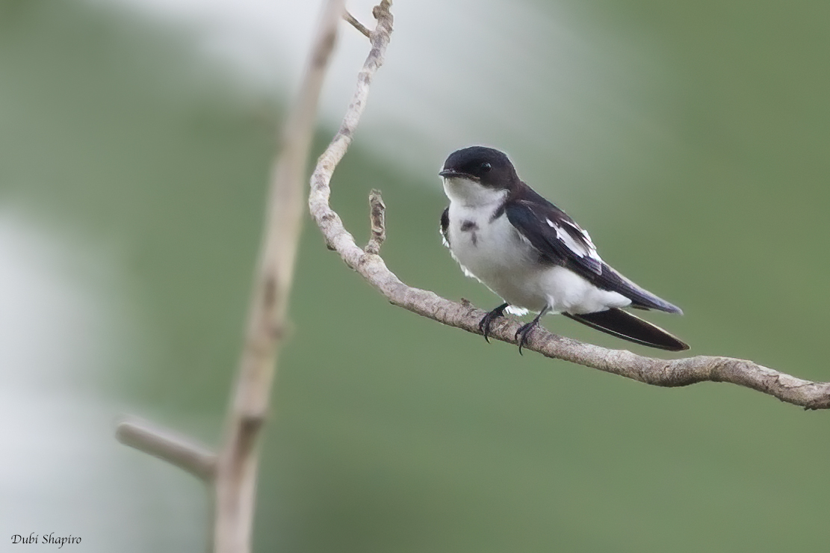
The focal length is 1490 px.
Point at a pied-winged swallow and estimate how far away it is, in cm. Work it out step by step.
Position in the image: (536, 253)
Edge pixels: (439, 173), (678, 350)
Span in pixels = √((678 − 439)² + (350 − 173)²) = 297 px
Actual span ≈ 11.4 cm
Depth = focal length × actual span / span in pixels = 1490 × 11.4 / 297 = 57.2 cm
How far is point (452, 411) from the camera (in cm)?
49.6
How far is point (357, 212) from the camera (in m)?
0.54
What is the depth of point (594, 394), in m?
0.50
